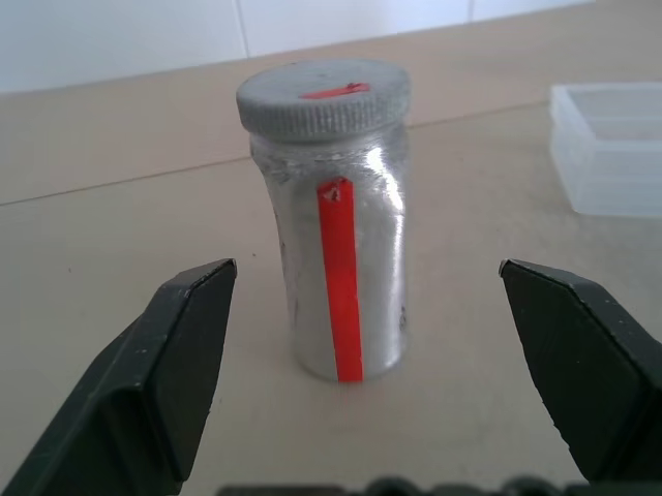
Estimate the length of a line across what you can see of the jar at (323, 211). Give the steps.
True size ≈ 12.6 cm
Edges: (323, 60), (323, 377)
Size in pixels = 377 − 60 = 317 px
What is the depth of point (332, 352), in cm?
16.7
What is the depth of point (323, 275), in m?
0.142
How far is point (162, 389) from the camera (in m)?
0.062
